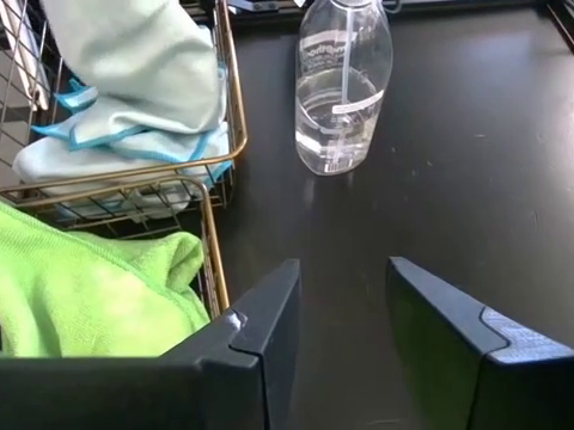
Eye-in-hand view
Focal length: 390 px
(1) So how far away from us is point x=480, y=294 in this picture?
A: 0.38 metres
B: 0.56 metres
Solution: A: 0.38 metres
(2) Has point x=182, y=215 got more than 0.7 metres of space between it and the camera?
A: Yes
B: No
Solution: B: No
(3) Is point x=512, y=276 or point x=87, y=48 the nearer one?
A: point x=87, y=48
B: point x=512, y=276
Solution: A: point x=87, y=48
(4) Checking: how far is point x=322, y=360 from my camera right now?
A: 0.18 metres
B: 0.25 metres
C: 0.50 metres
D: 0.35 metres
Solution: D: 0.35 metres
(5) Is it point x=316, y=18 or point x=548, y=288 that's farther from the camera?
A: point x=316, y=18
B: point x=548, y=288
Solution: B: point x=548, y=288
